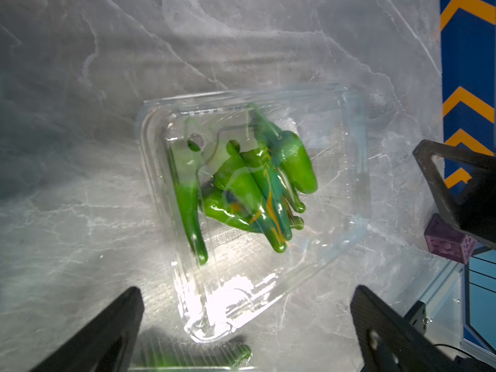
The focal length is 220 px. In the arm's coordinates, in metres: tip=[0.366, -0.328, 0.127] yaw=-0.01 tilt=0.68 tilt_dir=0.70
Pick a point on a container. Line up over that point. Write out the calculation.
Container: pixel (226, 289)
Where the gripper would land: (191, 240)
Gap right in the image ≈ 0.039 m
Gap up in the image ≈ -0.056 m
Image right, in the arm's axes = (cos(yaw), sin(yaw)) = (cos(-0.01), sin(-0.01)) = (1.000, -0.010)
Image up, in the arm's axes = (-sin(yaw), cos(yaw)) = (0.010, 1.000)
Move = gap right × image right + gap up × image up = 0.039 × (1.000, -0.010) + (-0.056) × (0.010, 1.000) = (0.038, -0.056) m
Target = tip + move = (0.366, -0.328) + (0.038, -0.056) = (0.404, -0.384) m
Length of the move = √(0.038² + (-0.056)²) = 0.068 m
Lined up before moving (within 0.02 m)? 0.068 ≥ 0.02, so no
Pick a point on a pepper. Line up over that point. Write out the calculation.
Pepper: pixel (291, 158)
Where the gripper would land: (191, 240)
Gap right in the image ≈ 0.056 m
Gap up in the image ≈ 0.060 m
Image right, in the arm's axes = (cos(yaw), sin(yaw)) = (cos(-0.01), sin(-0.01)) = (1.000, -0.010)
Image up, in the arm's axes = (-sin(yaw), cos(yaw)) = (0.010, 1.000)
Move = gap right × image right + gap up × image up = 0.056 × (1.000, -0.010) + 0.060 × (0.010, 1.000) = (0.057, 0.059) m
Target = tip + move = (0.366, -0.328) + (0.057, 0.059) = (0.423, -0.269) m
Length of the move = √(0.057² + 0.059²) = 0.082 m
Lined up before moving (within 0.02 m)? 0.082 ≥ 0.02, so no
